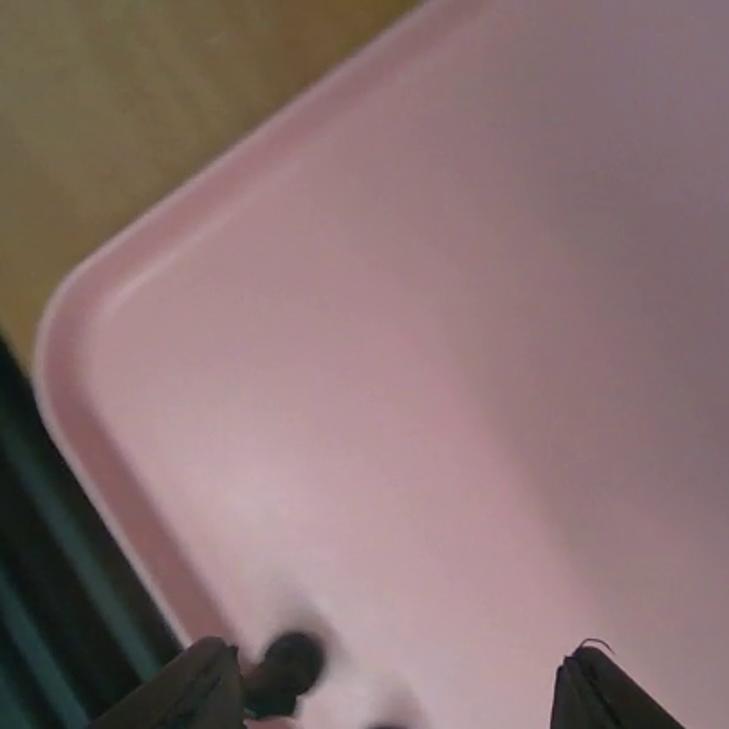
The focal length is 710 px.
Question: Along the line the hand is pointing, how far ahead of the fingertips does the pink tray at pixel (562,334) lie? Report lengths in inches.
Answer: 3.9 in

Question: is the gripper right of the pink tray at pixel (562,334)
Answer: No

